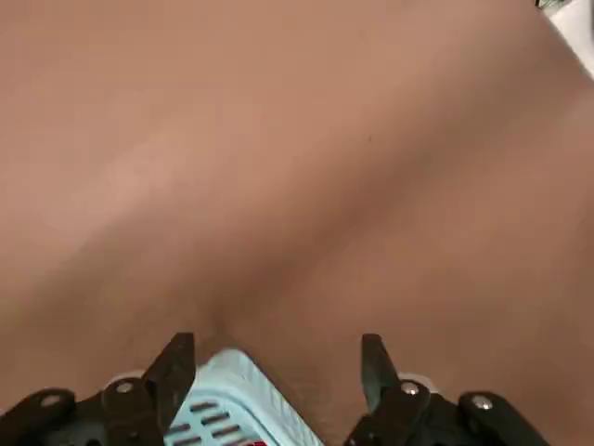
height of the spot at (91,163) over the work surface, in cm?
0.0 cm

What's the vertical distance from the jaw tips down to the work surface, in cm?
31.2 cm

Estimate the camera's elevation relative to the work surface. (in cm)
46.8 cm

